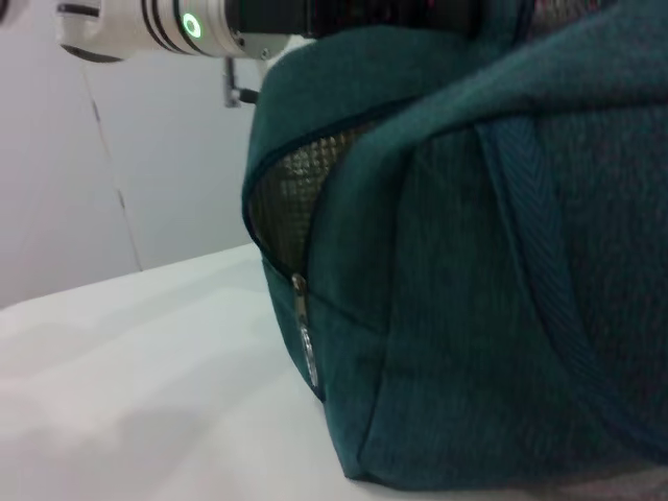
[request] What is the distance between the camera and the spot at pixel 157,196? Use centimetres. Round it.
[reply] about 125 cm
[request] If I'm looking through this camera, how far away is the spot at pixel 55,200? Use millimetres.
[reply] about 1187 mm
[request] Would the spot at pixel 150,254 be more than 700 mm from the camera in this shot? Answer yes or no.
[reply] yes
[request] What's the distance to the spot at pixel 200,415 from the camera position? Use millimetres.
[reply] about 377 mm
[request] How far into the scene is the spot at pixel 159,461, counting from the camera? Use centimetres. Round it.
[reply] about 33 cm
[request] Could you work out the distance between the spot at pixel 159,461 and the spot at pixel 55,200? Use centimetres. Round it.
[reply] about 98 cm
